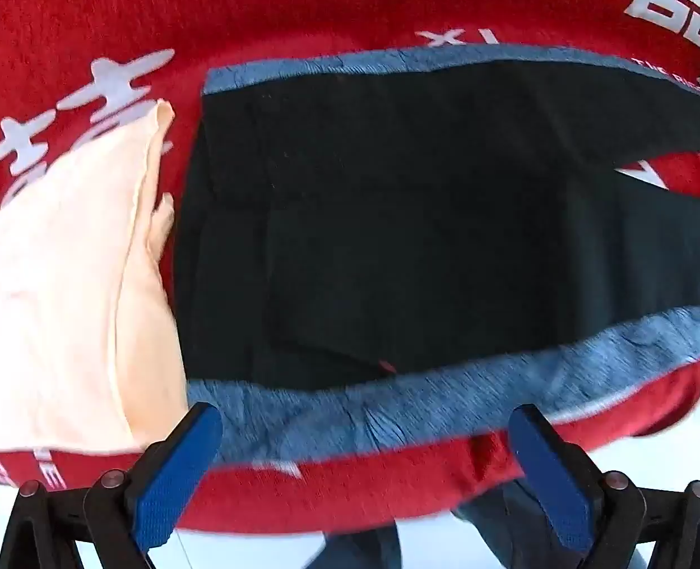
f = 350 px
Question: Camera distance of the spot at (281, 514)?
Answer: 17.6 cm

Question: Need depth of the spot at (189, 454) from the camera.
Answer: 8.6 cm

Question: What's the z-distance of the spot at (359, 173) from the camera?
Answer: 22.4 cm

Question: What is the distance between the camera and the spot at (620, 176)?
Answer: 20.1 cm

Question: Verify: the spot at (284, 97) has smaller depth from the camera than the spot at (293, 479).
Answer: no

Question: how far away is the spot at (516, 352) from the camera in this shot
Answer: 17.7 cm

